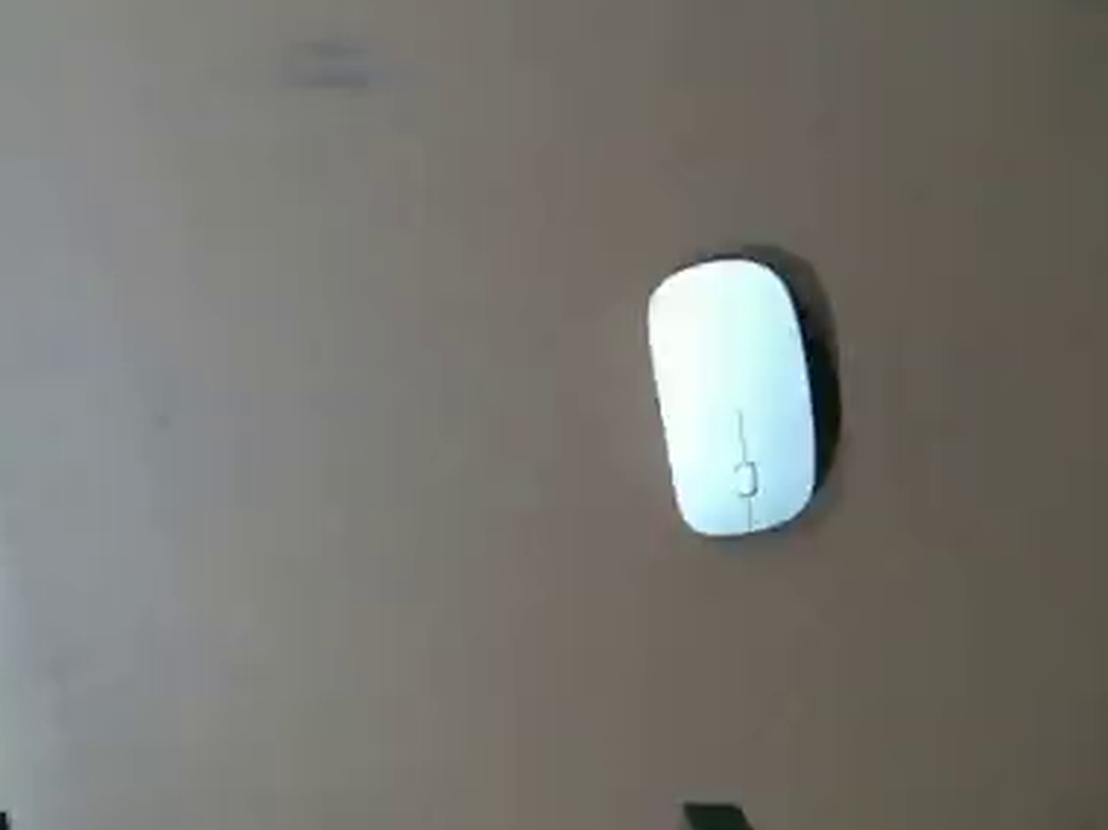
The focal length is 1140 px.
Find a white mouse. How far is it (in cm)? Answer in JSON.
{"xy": [729, 358], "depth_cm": 44.7}
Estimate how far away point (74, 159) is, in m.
0.45
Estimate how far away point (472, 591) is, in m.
0.49
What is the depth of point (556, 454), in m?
0.48
